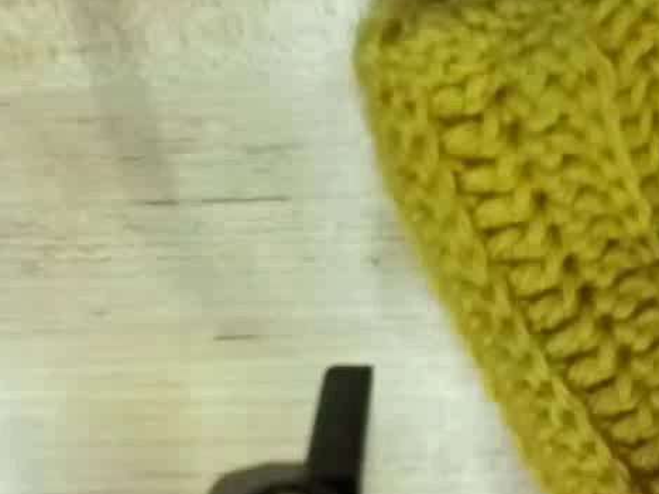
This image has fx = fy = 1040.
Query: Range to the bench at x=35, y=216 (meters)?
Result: 0.236 m or so.
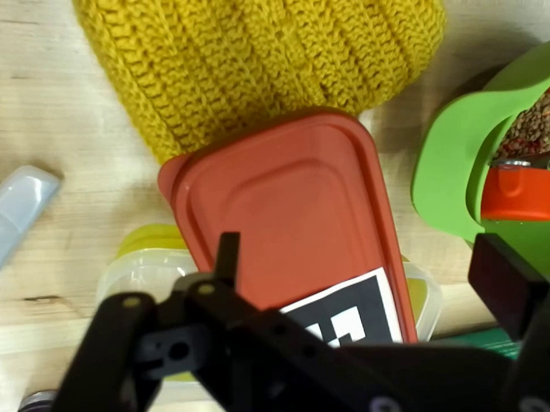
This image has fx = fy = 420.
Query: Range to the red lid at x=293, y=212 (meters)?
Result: 0.239 m or so.
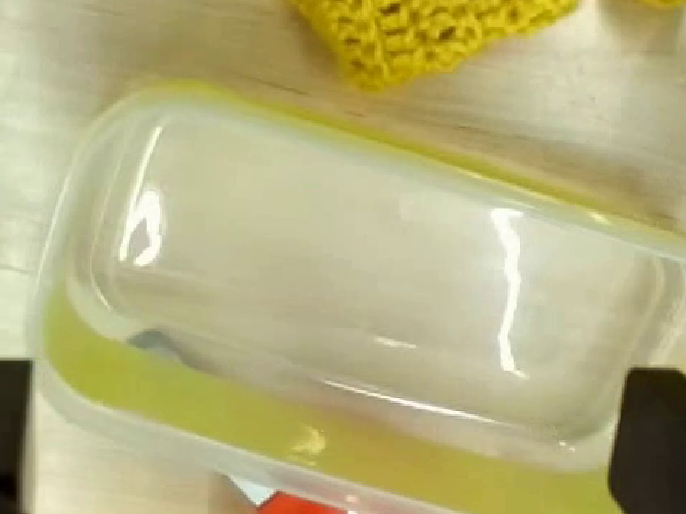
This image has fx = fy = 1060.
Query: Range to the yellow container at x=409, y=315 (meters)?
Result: 0.399 m or so.
